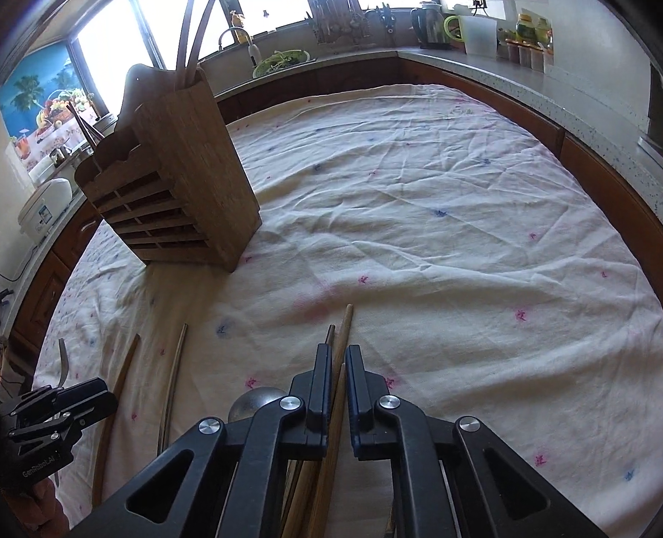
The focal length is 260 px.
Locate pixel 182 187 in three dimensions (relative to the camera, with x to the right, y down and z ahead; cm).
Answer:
(-9.1, -5.1, 13.7)

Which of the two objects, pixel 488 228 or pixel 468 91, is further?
pixel 468 91

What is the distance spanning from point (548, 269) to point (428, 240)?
8.5cm

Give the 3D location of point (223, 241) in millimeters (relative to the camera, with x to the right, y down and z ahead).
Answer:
(-78, -20, 179)

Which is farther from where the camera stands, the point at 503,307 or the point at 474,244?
the point at 474,244

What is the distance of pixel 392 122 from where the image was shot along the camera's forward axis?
0.997ft

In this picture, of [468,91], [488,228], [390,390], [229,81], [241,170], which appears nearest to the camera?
[390,390]

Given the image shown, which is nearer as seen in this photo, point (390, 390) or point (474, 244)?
point (390, 390)

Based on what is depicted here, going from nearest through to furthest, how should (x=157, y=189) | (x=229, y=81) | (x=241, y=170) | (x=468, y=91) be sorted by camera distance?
(x=157, y=189)
(x=241, y=170)
(x=468, y=91)
(x=229, y=81)

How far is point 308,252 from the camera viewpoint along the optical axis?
7.14 inches

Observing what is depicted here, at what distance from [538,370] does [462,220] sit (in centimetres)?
11.2

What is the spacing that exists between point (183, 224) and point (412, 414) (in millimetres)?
174

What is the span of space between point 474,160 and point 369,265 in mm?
163

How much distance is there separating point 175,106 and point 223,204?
8.0 cm

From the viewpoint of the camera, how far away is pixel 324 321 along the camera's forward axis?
0.473 feet

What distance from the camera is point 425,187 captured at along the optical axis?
0.198m

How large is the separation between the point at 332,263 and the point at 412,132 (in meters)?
0.214

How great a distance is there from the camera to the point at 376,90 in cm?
37.6

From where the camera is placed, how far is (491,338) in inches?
4.42

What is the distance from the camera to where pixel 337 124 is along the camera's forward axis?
0.331m

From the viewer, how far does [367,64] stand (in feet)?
2.762

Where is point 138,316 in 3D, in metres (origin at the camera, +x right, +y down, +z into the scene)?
(-0.173, 0.040, 0.186)

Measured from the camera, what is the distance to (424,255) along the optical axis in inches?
6.15
